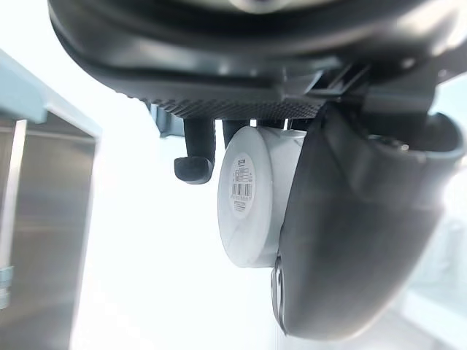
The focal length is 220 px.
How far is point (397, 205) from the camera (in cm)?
5.0
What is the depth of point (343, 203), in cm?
5.2
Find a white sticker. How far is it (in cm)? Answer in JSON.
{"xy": [244, 187], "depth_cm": 9.0}
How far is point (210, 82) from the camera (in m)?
0.051
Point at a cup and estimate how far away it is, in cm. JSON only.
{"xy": [248, 234], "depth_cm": 8.6}
